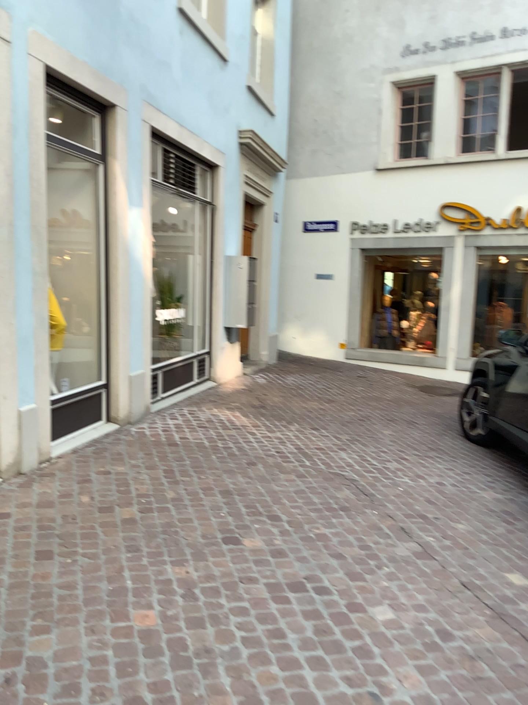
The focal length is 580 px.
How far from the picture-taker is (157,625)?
2.28 m

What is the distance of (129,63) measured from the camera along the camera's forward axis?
15.7 ft

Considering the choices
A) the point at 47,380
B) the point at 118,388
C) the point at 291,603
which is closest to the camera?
the point at 291,603

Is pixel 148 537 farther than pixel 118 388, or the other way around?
pixel 118 388

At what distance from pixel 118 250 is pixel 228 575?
120 inches

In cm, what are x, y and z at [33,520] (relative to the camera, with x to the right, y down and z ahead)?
(-124, 90, 311)

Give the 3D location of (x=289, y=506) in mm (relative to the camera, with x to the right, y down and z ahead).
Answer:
(147, 971, 3629)

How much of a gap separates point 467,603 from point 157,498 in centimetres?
181

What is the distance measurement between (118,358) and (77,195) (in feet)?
4.42

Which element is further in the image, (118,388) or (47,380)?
(118,388)

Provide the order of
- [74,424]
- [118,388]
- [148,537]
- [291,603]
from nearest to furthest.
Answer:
[291,603] → [148,537] → [74,424] → [118,388]

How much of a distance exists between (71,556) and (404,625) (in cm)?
154

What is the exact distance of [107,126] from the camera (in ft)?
15.5

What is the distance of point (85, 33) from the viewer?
13.7 ft

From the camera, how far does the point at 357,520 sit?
3.56 metres

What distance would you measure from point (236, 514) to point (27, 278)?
1.97 meters

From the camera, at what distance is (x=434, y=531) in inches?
139

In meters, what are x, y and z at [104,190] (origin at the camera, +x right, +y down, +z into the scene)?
(-1.32, -1.32, 4.80)

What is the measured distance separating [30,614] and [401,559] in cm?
184

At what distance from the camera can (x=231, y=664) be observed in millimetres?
2107

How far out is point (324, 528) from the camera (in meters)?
3.38

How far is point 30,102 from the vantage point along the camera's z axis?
360 centimetres

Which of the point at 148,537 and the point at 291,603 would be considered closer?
the point at 291,603
